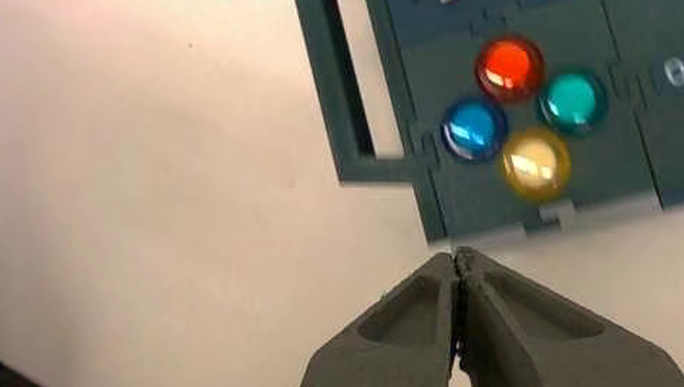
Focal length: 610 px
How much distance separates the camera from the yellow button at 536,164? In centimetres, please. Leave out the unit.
26.7
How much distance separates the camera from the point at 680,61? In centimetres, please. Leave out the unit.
25.1
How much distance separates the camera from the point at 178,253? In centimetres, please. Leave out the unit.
44.5
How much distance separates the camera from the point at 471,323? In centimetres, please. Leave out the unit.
12.1
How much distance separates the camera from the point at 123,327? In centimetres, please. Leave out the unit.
46.3
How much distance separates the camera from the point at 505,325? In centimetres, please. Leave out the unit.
9.2
